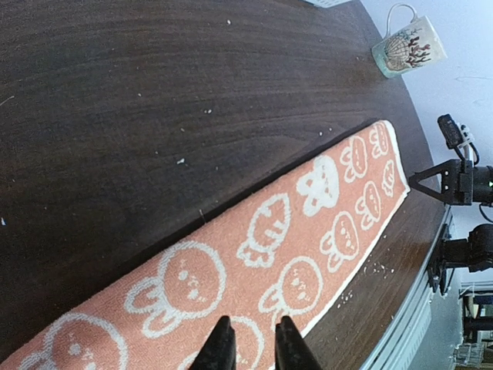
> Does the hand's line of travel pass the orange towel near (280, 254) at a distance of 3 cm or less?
no
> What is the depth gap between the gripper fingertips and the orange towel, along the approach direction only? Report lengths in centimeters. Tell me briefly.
Approx. 9.8 cm.
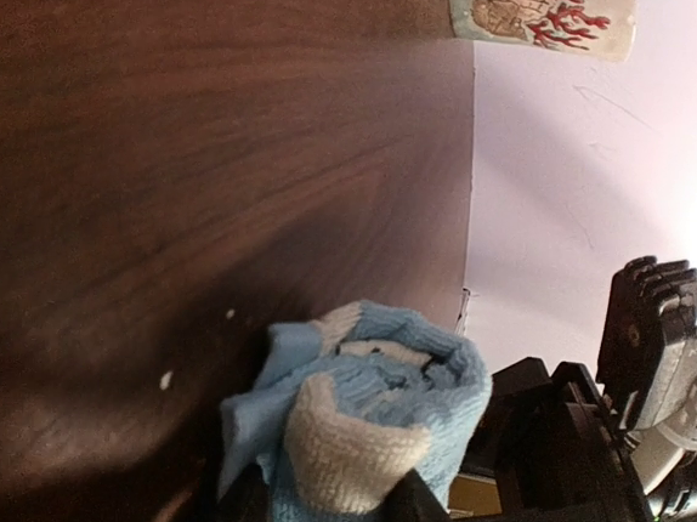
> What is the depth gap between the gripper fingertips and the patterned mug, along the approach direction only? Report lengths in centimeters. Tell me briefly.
Approx. 19.8 cm.
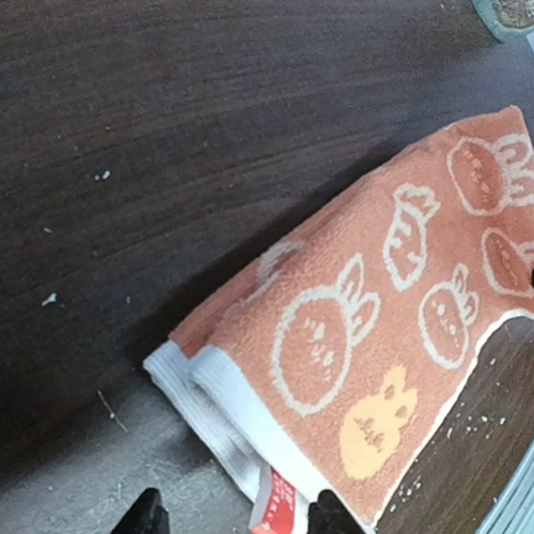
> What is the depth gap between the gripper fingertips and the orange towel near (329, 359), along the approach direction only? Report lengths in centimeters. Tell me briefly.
Approx. 7.2 cm.
